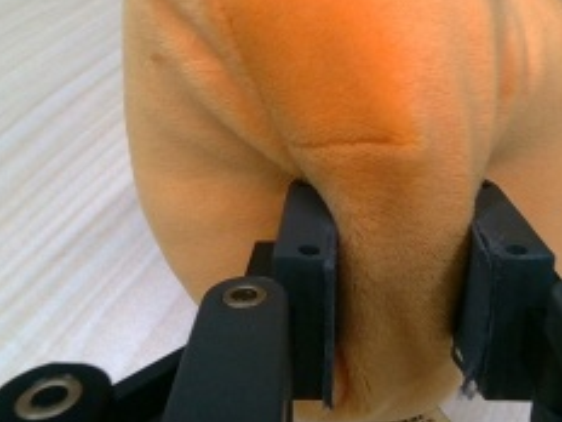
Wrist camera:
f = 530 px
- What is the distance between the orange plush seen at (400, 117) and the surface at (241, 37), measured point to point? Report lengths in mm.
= 27
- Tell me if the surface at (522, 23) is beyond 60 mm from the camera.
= yes
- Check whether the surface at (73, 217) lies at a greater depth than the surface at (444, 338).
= yes
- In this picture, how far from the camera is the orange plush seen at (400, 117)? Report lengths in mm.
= 74
